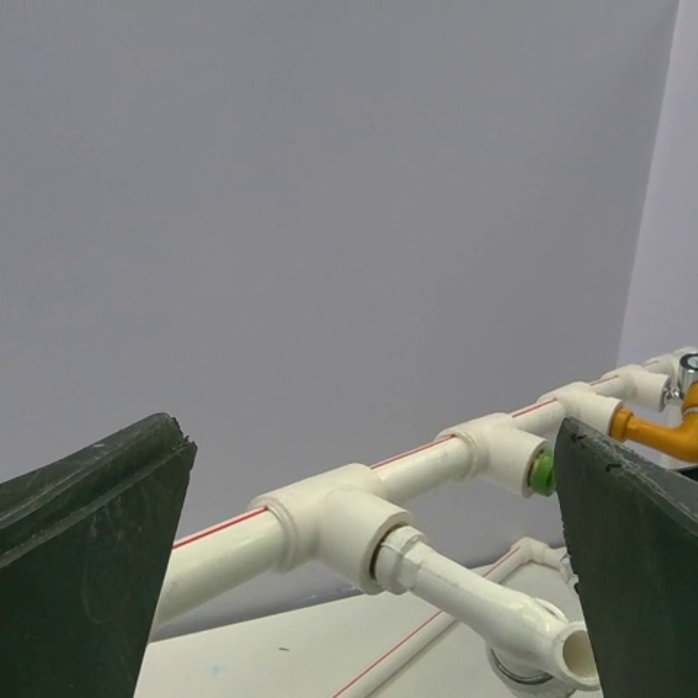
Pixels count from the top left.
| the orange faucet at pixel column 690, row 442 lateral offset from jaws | 220mm to the right |
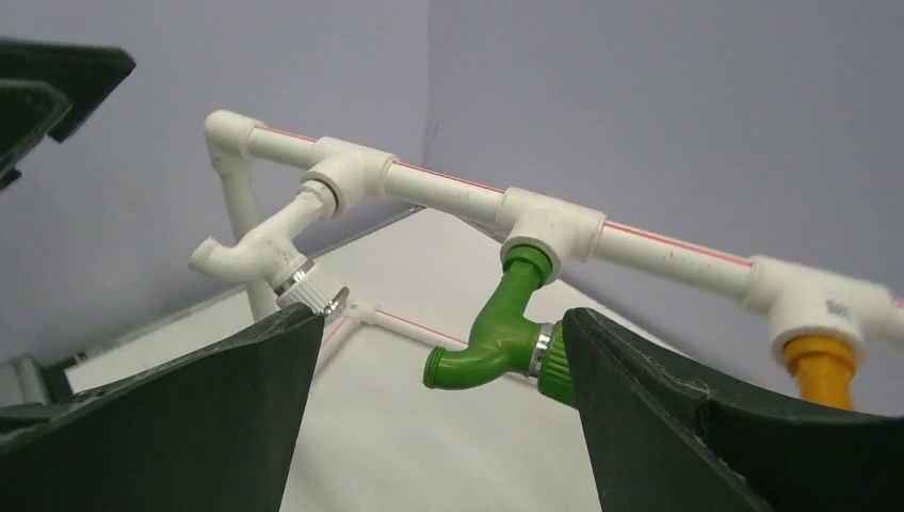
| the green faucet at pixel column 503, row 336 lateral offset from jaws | 29mm to the right |
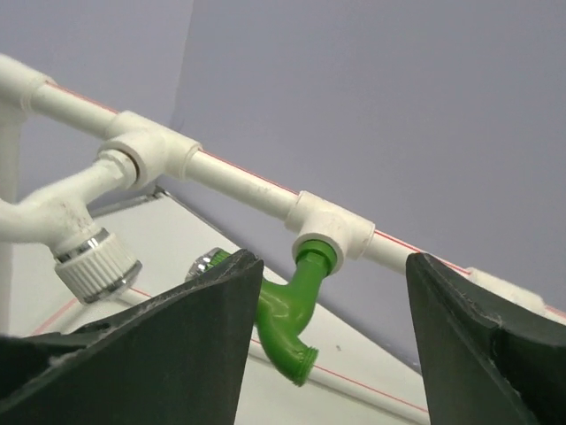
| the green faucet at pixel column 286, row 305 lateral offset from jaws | 27mm to the left |
